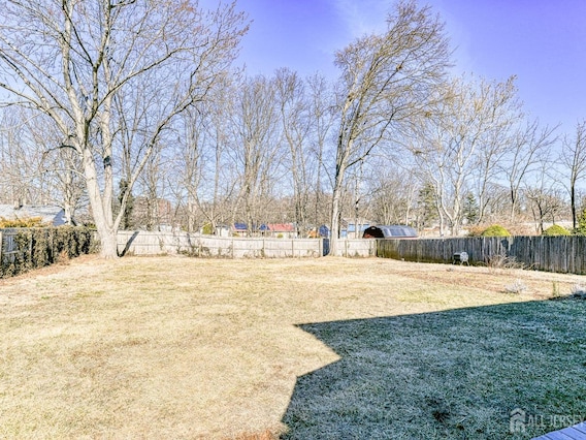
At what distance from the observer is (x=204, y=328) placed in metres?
4.31

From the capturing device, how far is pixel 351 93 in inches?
623

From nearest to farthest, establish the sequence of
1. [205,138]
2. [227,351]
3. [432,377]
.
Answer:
[432,377] < [227,351] < [205,138]

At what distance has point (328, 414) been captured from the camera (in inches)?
91.2

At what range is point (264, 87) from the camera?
22.5 meters

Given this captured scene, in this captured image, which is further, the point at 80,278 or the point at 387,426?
the point at 80,278

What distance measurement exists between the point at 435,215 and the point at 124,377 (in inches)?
1789

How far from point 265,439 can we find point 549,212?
3632 cm

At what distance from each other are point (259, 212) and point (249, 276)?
17274 millimetres

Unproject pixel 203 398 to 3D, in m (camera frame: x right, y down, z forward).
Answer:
(-0.72, 1.43, 2.52)

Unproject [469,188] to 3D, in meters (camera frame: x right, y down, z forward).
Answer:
(19.53, -3.46, 34.99)

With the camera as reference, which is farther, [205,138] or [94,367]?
[205,138]

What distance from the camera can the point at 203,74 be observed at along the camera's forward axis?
1232 cm

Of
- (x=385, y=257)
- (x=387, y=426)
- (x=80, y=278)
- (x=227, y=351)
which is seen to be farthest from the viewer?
(x=385, y=257)

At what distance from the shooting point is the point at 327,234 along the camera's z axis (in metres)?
43.1

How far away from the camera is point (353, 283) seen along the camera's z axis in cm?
843

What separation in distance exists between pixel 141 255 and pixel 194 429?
14.7 m

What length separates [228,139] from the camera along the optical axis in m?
22.3

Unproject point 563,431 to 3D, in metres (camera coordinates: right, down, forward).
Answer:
(1.29, 1.01, 1.52)

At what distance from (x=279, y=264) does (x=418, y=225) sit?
33998 millimetres

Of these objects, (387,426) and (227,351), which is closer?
(387,426)

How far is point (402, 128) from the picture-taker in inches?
604

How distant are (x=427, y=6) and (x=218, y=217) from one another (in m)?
17.8
